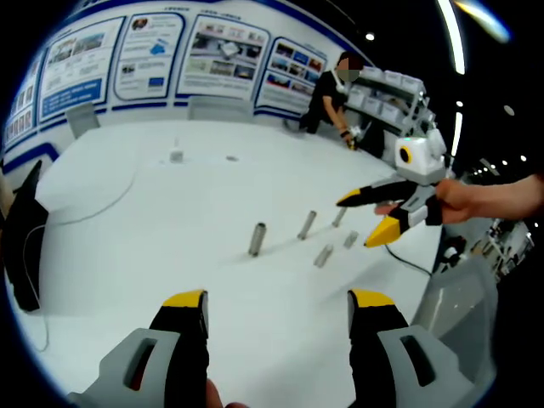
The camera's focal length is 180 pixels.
**Question:** What's the depth of the point at (x=410, y=100) in this frame, in meters? Just the number.
**Answer:** 1.68

**Question:** What's the depth of the point at (x=276, y=94) in this frame, in meters? Just the number.
**Answer:** 2.12

**Question:** What's the depth of the point at (x=179, y=87) in this frame, in meters? Just the number.
**Answer:** 1.45

**Question:** What's the depth of the point at (x=229, y=70) in this frame, in meters? Just the number.
**Answer:** 1.61

**Question:** What's the depth of the point at (x=357, y=109) in this frame, in meters? Just the number.
**Answer:** 2.13

